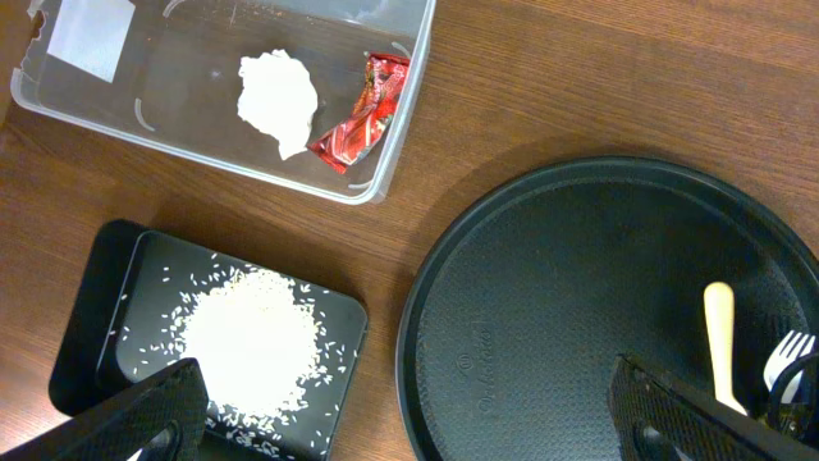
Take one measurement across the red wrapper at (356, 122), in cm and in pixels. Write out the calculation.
Real span ≈ 11.7 cm
Endpoints: (328, 164), (401, 57)
Span in the image = √((401 - 328)² + (164 - 57)²) = 130 px
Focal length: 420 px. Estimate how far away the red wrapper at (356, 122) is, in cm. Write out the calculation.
Distance = focal length · real span / span in the image = 420 · 11.7 / 130 = 37.8 cm
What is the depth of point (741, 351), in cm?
35.1
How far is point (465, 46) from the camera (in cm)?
40.1
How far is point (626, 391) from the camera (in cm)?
8.8
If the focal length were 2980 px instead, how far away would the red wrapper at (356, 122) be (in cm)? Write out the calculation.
Distance = focal length · real span / span in the image = 2980 · 11.7 / 130 = 268.2 cm
